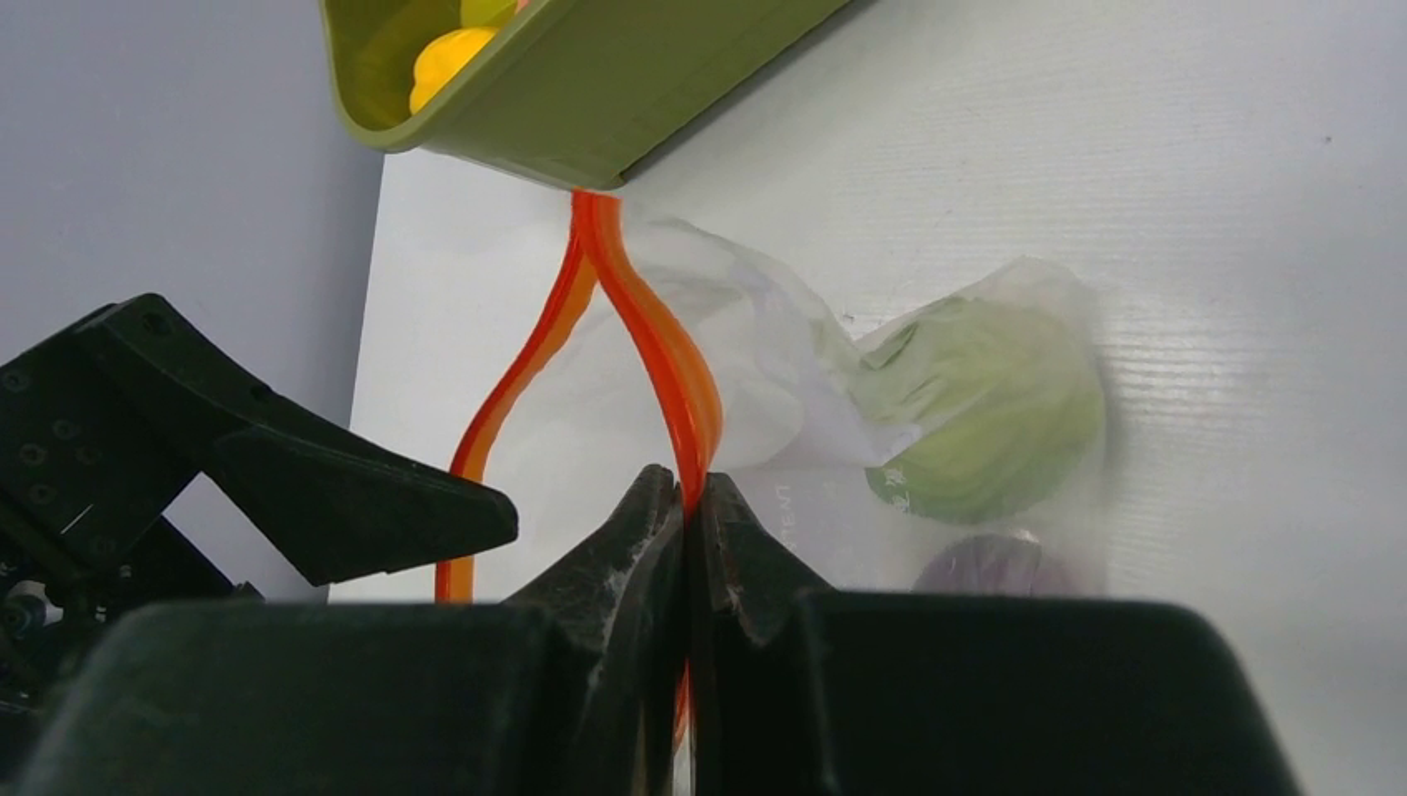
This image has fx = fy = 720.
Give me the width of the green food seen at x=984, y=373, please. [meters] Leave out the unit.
0.092
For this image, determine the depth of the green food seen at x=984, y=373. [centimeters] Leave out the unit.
29.9
